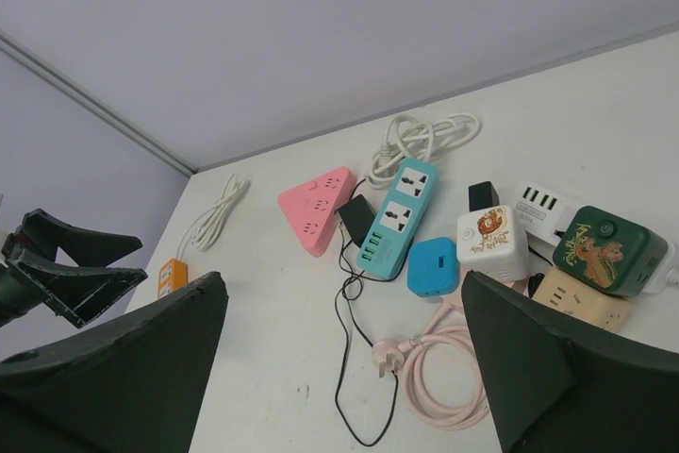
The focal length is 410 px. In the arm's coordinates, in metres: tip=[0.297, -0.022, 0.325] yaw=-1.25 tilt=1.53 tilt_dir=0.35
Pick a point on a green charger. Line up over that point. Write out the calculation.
Green charger: at (611, 250)
Going straight down, the gripper lands at: (548, 426)
Gap right in the picture ≈ 0.096 m
Gap up in the picture ≈ 0.098 m
Picture right, in the arm's axes = (cos(yaw), sin(yaw)) = (cos(-1.25), sin(-1.25)) = (0.315, -0.949)
Picture up, in the arm's axes = (-sin(yaw), cos(yaw)) = (0.949, 0.315)
Move = gap right · picture right + gap up · picture up = 0.096 · (0.315, -0.949) + 0.098 · (0.949, 0.315) = (0.123, -0.060) m
Goal = tip + move = (0.297, -0.022) + (0.123, -0.060) = (0.420, -0.082) m
Distance to move = √(0.123² + (-0.060)²) = 0.137 m
Lined up to begin with (within 0.02 m)? 0.137 ≥ 0.02, so no
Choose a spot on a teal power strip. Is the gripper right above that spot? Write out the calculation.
Teal power strip: at (383, 250)
Going straight down, the gripper lands at: (548, 426)
Gap right in the picture ≈ -0.131 m
Gap up in the picture ≈ 0.212 m
Picture right, in the arm's axes = (cos(yaw), sin(yaw)) = (cos(-1.25), sin(-1.25)) = (0.315, -0.949)
Picture up, in the arm's axes = (-sin(yaw), cos(yaw)) = (0.949, 0.315)
Move = gap right · picture right + gap up · picture up = -0.131 · (0.315, -0.949) + 0.212 · (0.949, 0.315) = (0.160, 0.191) m
Goal = tip + move = (0.297, -0.022) + (0.160, 0.191) = (0.457, 0.169) m
Distance to move = √(0.160² + 0.191²) = 0.249 m
Lined up (within 0.02 m)? 0.249 ≥ 0.02, so no
